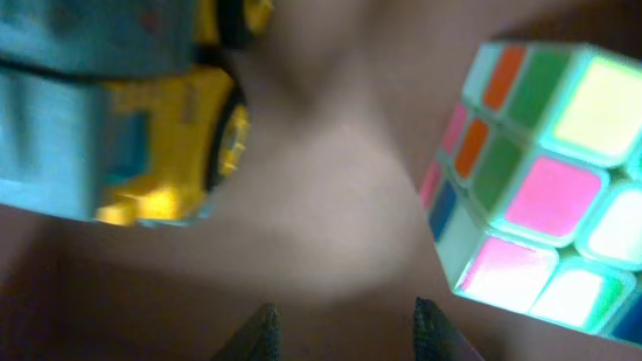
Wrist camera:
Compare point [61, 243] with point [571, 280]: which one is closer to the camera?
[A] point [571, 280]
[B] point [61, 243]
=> A
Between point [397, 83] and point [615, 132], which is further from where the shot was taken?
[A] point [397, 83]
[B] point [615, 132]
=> A
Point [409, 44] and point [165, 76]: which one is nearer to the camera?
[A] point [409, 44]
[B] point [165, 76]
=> B
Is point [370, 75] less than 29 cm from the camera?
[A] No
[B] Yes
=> B
